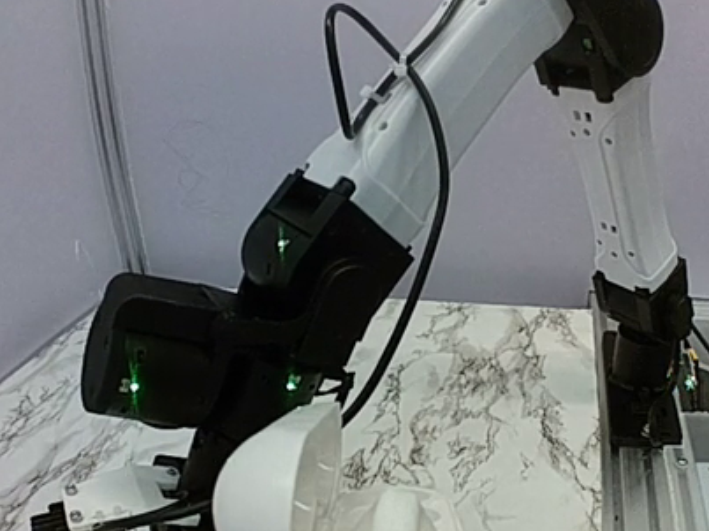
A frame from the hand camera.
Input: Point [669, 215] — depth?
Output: 67.7 centimeters
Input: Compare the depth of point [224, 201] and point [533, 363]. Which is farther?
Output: point [224, 201]
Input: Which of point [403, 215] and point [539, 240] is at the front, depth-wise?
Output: point [403, 215]
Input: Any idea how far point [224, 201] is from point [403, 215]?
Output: 63.7 centimeters
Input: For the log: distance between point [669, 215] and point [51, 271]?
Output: 86.1 centimeters
